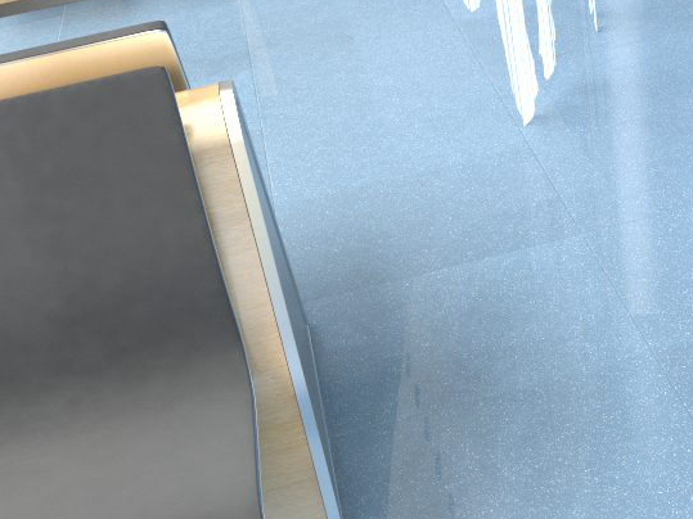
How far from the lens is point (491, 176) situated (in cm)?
309

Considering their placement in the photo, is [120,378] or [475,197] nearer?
[120,378]

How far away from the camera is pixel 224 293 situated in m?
1.91

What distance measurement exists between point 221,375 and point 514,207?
123 cm

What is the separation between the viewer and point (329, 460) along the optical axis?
88.5 inches

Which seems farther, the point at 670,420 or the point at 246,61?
the point at 246,61

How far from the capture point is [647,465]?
6.94ft

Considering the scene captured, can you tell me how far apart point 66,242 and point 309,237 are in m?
1.21

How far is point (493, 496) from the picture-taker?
2136mm

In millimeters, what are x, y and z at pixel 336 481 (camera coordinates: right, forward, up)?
(-18, 2232, -428)

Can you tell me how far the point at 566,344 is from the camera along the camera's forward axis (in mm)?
2449

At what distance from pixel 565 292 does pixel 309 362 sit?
24.6 inches

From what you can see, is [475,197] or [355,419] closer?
[355,419]

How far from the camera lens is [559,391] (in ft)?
7.66

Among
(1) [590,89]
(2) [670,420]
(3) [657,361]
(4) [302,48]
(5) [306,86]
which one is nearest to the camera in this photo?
(2) [670,420]

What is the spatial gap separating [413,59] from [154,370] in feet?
6.97

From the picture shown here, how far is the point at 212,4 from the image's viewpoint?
4.62 meters

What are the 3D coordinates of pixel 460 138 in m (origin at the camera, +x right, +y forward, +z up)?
(0.33, 3.30, 0.35)

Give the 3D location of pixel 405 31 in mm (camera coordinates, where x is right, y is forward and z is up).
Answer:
(210, 4031, 812)

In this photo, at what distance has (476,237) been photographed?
113 inches

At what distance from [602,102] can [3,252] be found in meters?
2.00

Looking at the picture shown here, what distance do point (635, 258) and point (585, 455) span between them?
65 centimetres

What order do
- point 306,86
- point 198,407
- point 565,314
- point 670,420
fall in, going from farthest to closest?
1. point 306,86
2. point 565,314
3. point 670,420
4. point 198,407
